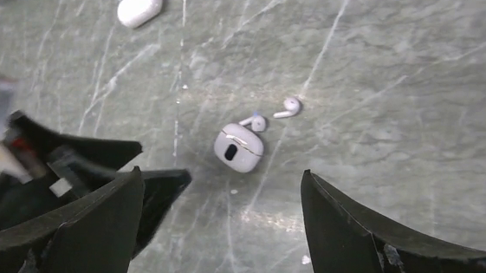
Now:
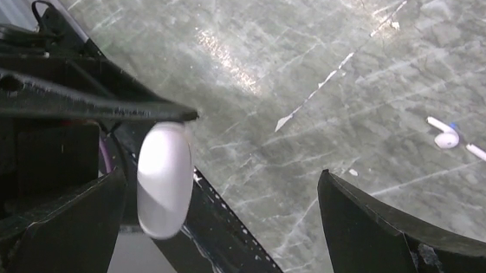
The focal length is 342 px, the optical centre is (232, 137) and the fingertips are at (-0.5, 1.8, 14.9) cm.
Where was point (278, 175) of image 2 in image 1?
[195, 236]
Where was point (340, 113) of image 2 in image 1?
[197, 161]
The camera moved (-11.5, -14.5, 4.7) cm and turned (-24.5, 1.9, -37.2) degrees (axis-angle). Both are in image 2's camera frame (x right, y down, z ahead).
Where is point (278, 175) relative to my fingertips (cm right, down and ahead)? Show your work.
Same point in image 1: (195, 236)
Lens distortion: small
With the camera's turn undone = (195, 236) rotated by (24.5, -1.9, 37.2) degrees = (179, 51)
Parallax in y = 51 - 175 = -124 px
Pixels from centre = 51 - 137 = -86 px
Depth = (focal length * move down - pixels from centre * move ahead) / parallax = (342 * (-14.5) - (-86) * 4.7) / (-124) = (-4959 - (-404.2)) / (-124) = -4554.8 / (-124) = 36.7 cm
Right of the camera = (x - centre x) * depth / focal length = (278 - 232) * 36.7 / 342 = 4.9 cm
Down from the camera = (y - centre y) * depth / focal length = (175 - 137) * 36.7 / 342 = 4.1 cm
Offset = (right, down, depth) - fingertips = (4.9, 4.1, 36.7) - (-0.5, 1.8, 14.9) = (5.4, 2.3, 21.8) cm
Between the fingers? no
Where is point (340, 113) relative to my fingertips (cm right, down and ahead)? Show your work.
Same point in image 1: (197, 161)
Lens distortion: small
With the camera's turn undone = (197, 161) rotated by (24.5, -1.9, 37.2) degrees = (224, -13)
Parallax in y = -13 - 113 = -126 px
Pixels from centre = -13 - 137 = -150 px
Depth = (focal length * move down - pixels from centre * move ahead) / parallax = (342 * (-14.5) - (-150) * 4.7) / (-126) = (-4959 - (-705)) / (-126) = -4254 / (-126) = 33.8 cm
Right of the camera = (x - centre x) * depth / focal length = (340 - 232) * 33.8 / 342 = 10.7 cm
Down from the camera = (y - centre y) * depth / focal length = (113 - 137) * 33.8 / 342 = -2.4 cm
Offset = (right, down, depth) - fingertips = (10.7, -2.4, 33.8) - (-0.5, 1.8, 14.9) = (11.2, -4.2, 18.9) cm
Between the fingers? no
